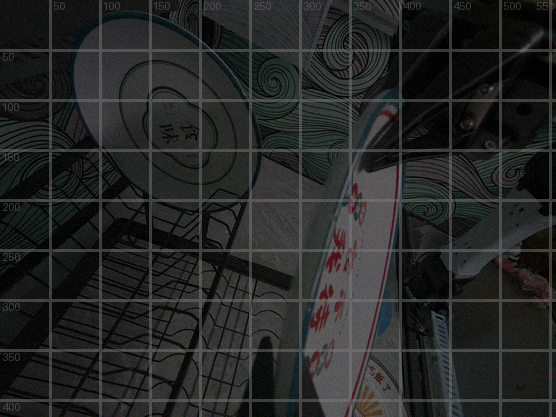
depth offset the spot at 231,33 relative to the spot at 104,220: 188 mm.
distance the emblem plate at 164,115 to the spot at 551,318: 1146 mm.
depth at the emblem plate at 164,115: 251 mm.
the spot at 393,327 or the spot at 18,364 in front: The spot at 18,364.
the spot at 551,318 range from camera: 715 mm.
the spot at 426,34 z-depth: 136 mm.
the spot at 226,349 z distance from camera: 396 mm.
